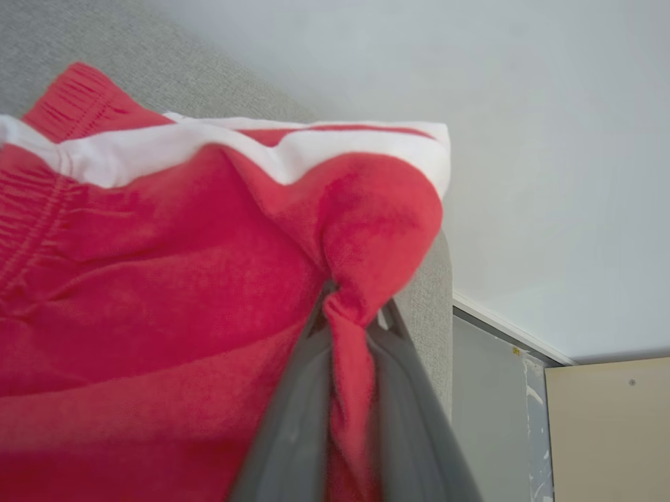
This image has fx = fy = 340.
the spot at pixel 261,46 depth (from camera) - 13 in
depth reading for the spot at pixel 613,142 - 13 in
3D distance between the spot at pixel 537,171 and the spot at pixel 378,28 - 9 in
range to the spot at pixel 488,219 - 18 in
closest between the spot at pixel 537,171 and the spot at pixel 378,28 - The spot at pixel 378,28
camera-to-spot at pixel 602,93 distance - 11 in
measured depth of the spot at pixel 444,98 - 13 in
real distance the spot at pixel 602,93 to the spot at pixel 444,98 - 6 in
